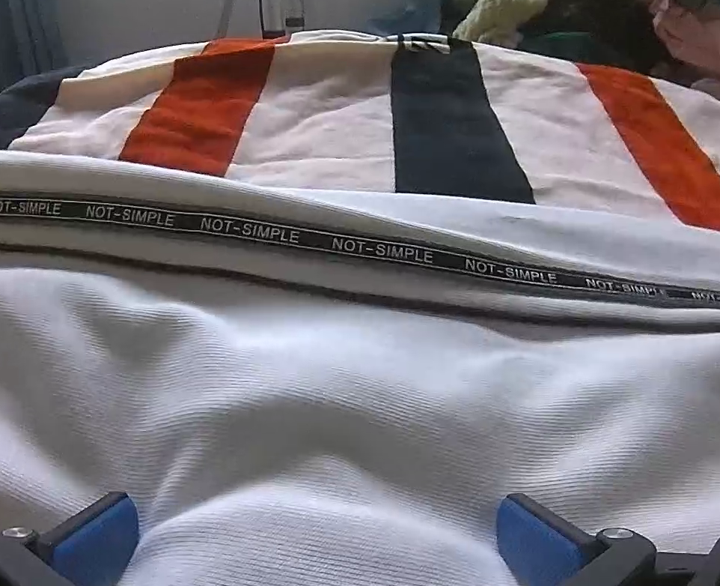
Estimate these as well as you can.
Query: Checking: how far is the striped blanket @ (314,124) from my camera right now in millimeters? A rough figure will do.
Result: ~448 mm.
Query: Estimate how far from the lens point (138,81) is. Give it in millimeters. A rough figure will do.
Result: ~494 mm.
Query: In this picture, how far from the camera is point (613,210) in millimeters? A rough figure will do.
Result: ~364 mm.
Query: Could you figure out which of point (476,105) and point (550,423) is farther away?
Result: Point (476,105).
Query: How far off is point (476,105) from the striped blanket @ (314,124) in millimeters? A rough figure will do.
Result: ~158 mm.
